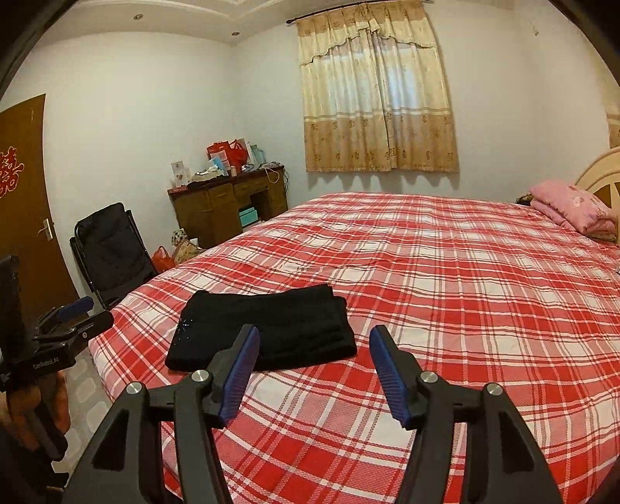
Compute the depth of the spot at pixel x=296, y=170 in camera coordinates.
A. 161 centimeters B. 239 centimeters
B
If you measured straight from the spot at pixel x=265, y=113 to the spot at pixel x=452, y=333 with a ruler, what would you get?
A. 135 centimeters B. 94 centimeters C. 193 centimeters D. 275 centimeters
D
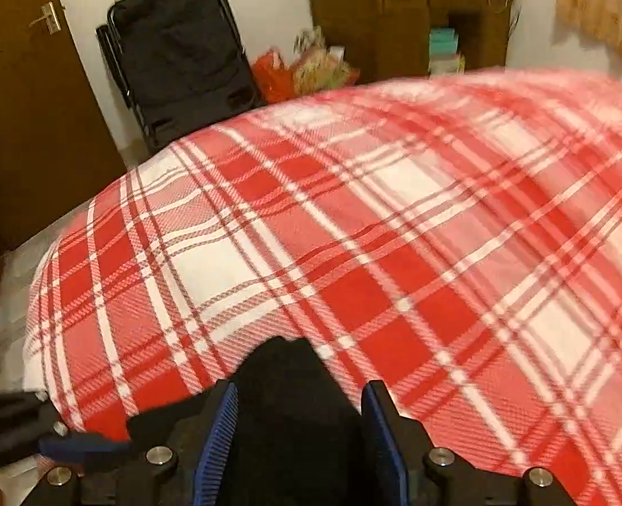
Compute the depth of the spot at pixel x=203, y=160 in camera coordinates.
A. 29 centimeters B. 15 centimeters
A
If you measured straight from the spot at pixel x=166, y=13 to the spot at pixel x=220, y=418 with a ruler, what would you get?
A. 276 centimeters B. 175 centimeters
B
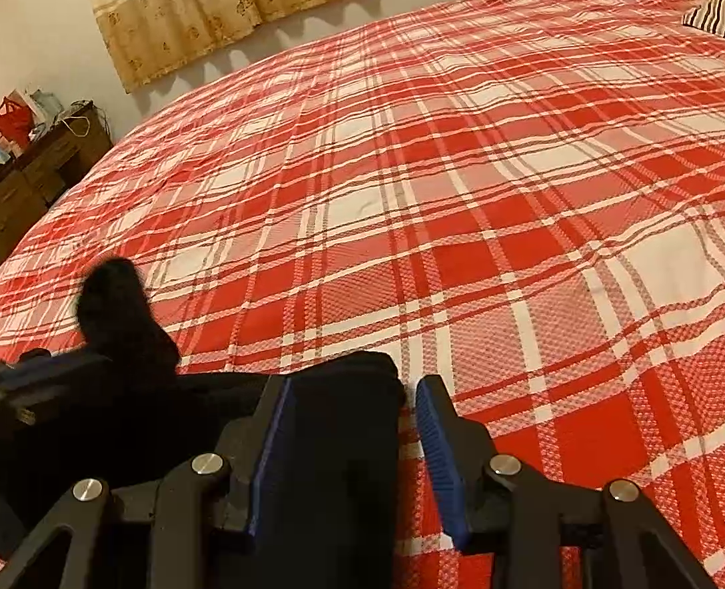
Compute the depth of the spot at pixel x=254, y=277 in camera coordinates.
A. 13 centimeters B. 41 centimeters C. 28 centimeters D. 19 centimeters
C
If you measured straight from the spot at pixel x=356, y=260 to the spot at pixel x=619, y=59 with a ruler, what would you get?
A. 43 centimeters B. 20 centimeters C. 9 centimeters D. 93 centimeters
A
